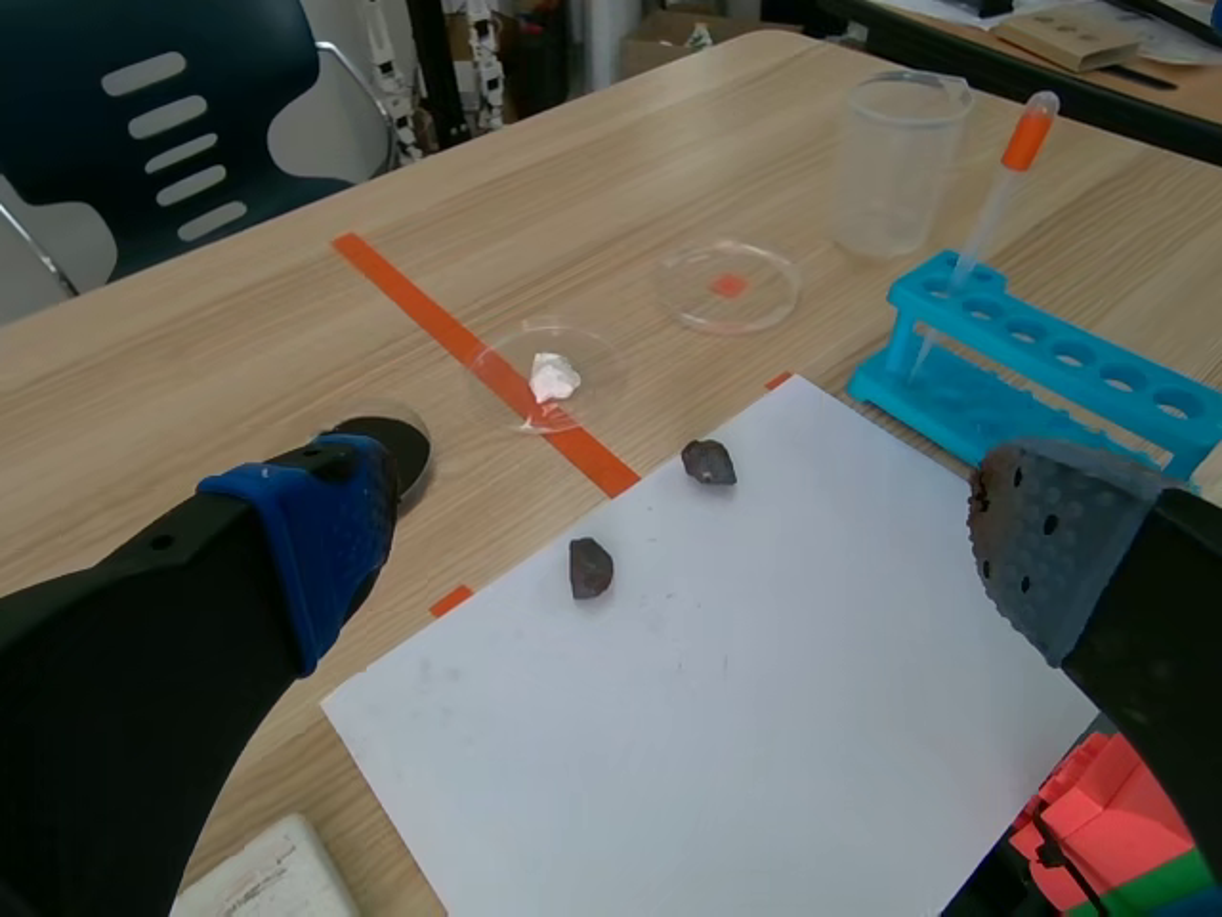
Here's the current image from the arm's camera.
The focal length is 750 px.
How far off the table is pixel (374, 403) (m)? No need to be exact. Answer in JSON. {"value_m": 0.00}
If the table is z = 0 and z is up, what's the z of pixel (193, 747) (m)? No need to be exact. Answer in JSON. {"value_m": 0.21}
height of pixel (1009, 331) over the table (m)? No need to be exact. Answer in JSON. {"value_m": 0.07}
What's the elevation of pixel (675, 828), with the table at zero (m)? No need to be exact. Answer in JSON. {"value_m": 0.00}
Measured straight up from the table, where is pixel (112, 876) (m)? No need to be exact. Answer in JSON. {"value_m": 0.22}
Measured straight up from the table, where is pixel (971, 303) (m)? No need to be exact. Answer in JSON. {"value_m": 0.07}
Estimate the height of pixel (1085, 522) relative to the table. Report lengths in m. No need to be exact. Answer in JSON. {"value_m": 0.22}
